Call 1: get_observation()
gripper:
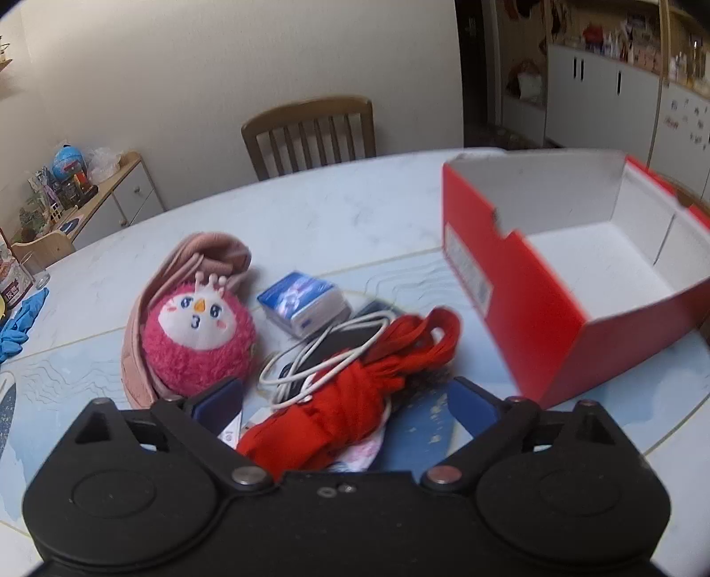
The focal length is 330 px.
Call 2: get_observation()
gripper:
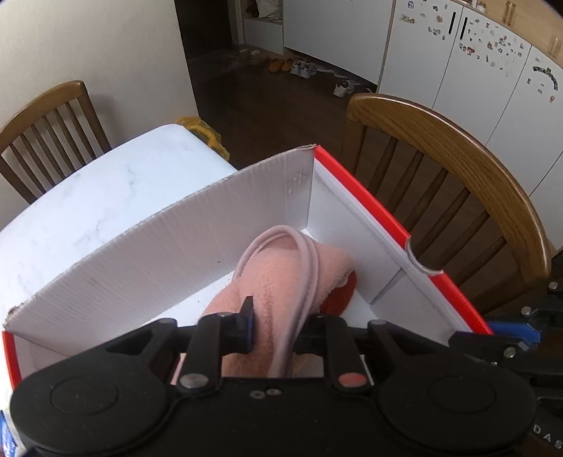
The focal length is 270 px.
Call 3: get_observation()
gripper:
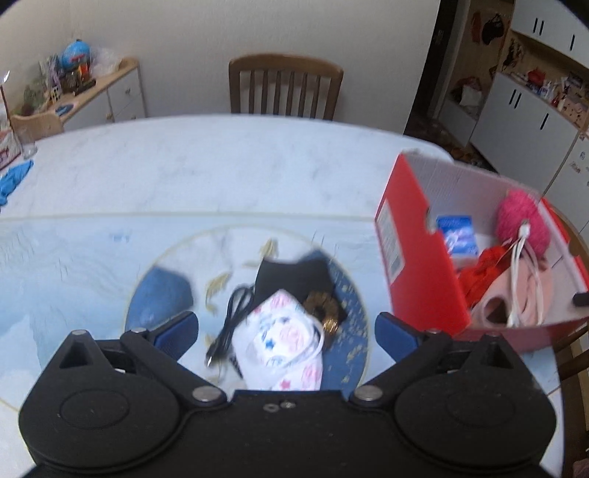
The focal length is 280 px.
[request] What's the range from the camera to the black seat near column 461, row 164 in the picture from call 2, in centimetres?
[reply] 36.2 cm
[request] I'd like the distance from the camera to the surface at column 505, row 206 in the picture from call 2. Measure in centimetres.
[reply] 30.6 cm
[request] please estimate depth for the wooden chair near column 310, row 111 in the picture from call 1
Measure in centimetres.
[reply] 96.9 cm
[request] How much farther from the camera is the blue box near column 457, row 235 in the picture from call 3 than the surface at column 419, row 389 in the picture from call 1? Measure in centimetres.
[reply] 5.9 cm
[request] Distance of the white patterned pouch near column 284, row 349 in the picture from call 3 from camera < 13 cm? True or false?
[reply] false
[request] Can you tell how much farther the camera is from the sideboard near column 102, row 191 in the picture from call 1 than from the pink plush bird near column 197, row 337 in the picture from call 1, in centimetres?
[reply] 55.4 cm
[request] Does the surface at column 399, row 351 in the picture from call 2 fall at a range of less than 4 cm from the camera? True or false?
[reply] false
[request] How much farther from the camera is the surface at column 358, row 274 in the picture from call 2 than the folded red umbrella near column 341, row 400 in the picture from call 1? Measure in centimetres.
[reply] 3.0 cm
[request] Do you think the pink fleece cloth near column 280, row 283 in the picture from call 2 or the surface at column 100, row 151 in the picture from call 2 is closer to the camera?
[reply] the pink fleece cloth near column 280, row 283 in the picture from call 2
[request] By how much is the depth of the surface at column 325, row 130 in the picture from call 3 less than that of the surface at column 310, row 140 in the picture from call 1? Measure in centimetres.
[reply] 57.2 cm
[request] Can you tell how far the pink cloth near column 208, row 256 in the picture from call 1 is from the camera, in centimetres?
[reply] 29.8 cm
